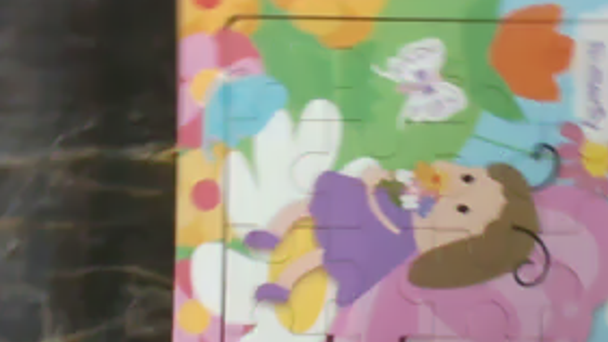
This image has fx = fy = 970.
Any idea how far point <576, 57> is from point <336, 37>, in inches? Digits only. 2.8
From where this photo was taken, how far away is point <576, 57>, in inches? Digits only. 11.0
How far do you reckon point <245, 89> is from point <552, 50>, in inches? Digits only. 3.5
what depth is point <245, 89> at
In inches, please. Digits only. 11.2
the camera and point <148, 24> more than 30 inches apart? Nope.
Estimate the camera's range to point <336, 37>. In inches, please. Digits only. 11.2
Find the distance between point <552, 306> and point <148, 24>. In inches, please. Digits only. 5.6
